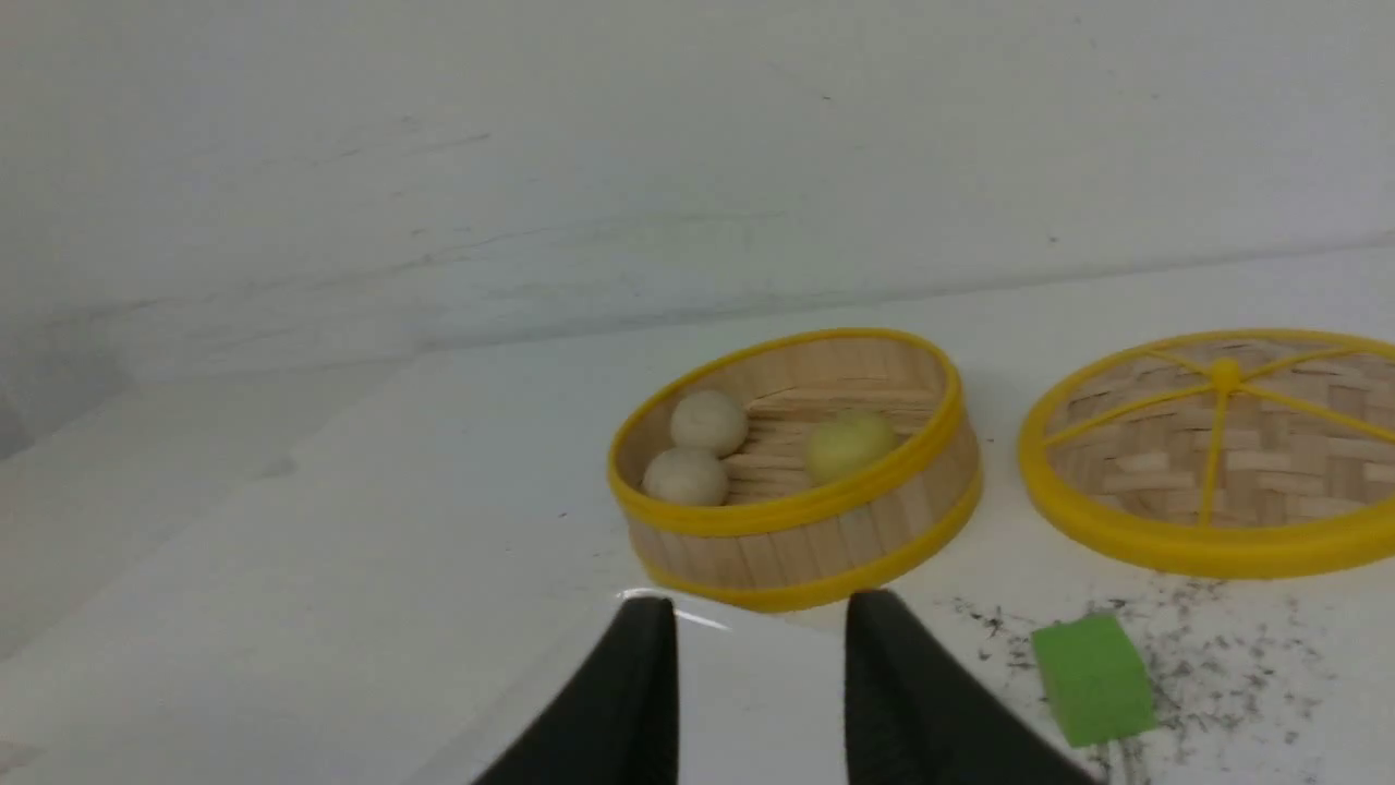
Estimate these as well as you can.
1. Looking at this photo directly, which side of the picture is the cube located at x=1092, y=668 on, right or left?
right
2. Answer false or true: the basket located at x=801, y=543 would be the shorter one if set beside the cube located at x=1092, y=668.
false
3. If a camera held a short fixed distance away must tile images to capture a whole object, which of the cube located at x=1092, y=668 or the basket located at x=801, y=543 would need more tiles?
the basket
